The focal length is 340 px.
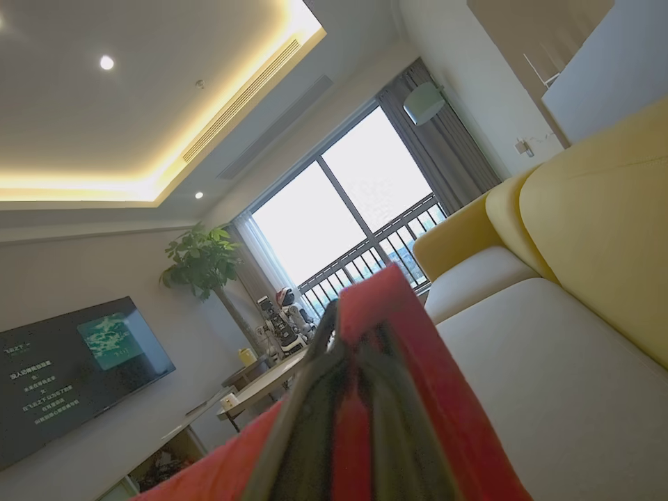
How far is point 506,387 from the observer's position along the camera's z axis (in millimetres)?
638

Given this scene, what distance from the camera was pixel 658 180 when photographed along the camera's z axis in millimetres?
366

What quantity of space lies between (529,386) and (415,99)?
2.790m

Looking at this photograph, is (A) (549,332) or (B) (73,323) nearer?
(A) (549,332)

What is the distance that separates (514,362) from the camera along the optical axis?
705mm

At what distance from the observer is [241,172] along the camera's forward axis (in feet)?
13.142

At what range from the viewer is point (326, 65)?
315.5cm

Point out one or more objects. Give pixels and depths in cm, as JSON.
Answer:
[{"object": "television", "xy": [52, 378], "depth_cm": 210.5}]

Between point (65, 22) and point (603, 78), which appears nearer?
point (603, 78)

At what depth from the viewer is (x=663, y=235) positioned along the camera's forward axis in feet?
1.286

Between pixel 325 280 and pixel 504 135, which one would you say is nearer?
pixel 504 135

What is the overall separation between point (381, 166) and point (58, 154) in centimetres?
282.9

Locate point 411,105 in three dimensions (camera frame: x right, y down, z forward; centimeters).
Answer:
(64.9, -120.6, 294.3)

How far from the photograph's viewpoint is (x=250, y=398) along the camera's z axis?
1938 mm

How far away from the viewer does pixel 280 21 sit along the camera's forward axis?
2.722 m

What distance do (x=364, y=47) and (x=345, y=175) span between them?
125.5 centimetres

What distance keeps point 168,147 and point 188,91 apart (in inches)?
26.44

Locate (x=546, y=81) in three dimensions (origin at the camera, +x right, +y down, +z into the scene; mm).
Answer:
(831, -660, 1346)
